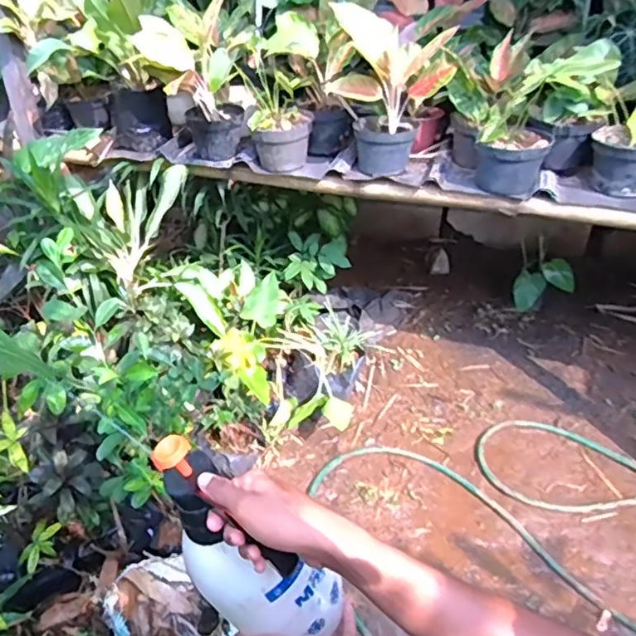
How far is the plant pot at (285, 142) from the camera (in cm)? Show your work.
Edges: (301, 113), (301, 167)
Physical size: about 15.4 cm
Size in the image = 167 - 113 = 54 px
Focal length: about 570 px
Distance from the camera = focal length * physical size / size in the image = 570 * 15.4 / 54 = 162.6 cm
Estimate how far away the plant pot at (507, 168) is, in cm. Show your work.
Edges: (476, 150), (549, 150)
Physical size: about 18.2 cm
Size in the image = 549 - 476 = 73 px
Distance from the camera = focal length * physical size / size in the image = 570 * 18.2 / 73 = 142.1 cm
